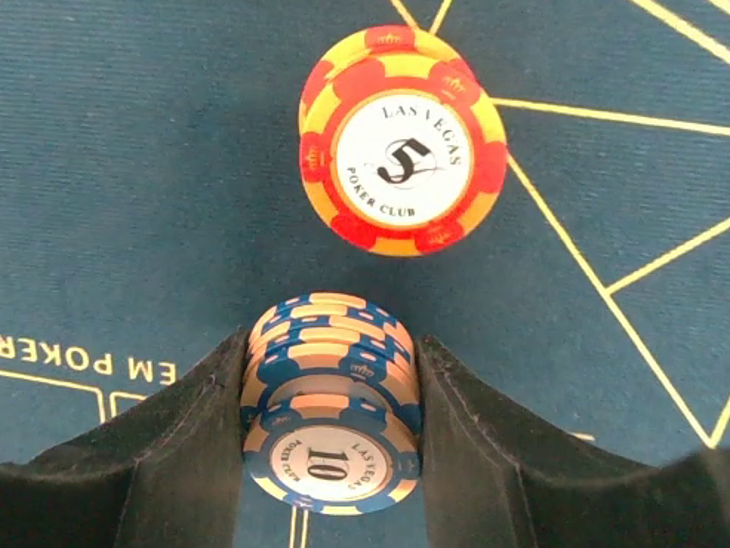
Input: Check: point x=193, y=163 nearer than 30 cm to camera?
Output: Yes
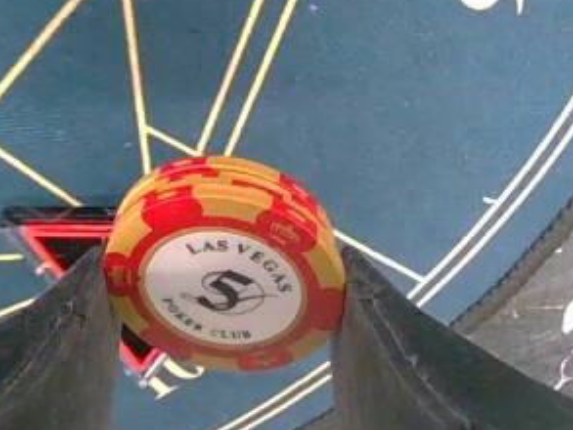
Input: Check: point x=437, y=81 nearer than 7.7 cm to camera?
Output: No
